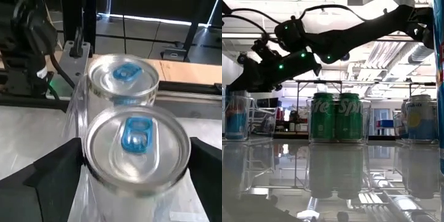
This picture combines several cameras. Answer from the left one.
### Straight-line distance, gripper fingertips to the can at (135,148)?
0.6 in.

